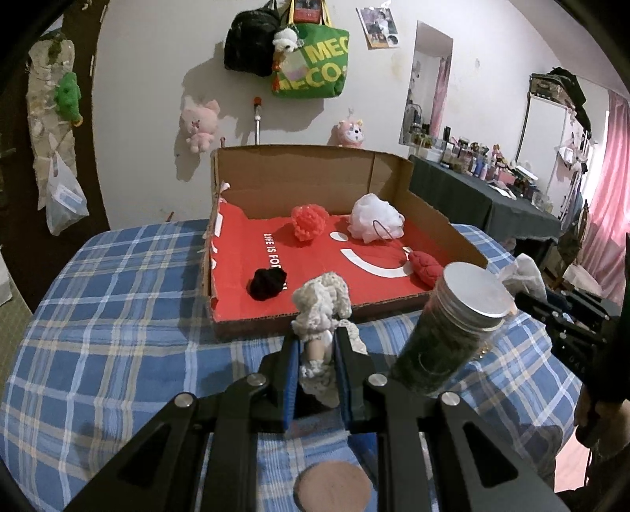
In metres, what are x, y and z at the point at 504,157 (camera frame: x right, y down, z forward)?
(1.606, -0.989, 1.405)

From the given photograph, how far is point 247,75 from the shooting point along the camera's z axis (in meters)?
0.827

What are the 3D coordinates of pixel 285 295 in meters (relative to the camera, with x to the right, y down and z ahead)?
(-0.036, 0.026, 0.287)

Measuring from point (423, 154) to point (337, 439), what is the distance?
1518 mm

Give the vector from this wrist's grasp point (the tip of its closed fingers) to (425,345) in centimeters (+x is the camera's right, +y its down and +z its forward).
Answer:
(8.2, 1.9, 3.1)

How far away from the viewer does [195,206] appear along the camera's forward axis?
1197mm

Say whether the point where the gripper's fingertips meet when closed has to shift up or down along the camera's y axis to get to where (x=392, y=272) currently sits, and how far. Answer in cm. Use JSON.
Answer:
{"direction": "up", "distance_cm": 3.6}

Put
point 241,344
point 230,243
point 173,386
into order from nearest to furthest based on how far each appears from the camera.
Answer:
point 173,386, point 241,344, point 230,243

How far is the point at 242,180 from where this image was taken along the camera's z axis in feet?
1.235

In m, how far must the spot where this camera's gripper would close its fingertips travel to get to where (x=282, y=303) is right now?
0.150

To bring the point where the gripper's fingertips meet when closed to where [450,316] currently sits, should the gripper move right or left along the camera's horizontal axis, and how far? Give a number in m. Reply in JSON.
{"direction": "right", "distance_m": 0.086}

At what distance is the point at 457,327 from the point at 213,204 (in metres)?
0.330

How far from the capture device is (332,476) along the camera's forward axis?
13.3cm

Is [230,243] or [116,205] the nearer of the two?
[230,243]

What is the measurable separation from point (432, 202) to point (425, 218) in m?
0.916

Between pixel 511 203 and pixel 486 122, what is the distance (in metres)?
0.861

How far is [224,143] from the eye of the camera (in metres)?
1.005

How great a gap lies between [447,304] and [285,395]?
115 millimetres

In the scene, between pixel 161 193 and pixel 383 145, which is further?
pixel 383 145

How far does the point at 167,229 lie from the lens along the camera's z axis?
385 millimetres

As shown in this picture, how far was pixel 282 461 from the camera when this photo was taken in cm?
14.4

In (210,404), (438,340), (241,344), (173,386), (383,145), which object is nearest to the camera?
(210,404)

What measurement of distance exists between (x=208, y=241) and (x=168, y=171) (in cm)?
113.9

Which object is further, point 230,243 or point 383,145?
point 383,145

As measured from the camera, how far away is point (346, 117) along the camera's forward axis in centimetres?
108.6

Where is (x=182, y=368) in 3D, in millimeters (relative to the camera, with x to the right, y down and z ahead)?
(-128, 91, 194)

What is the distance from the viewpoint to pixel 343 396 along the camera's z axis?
77 millimetres
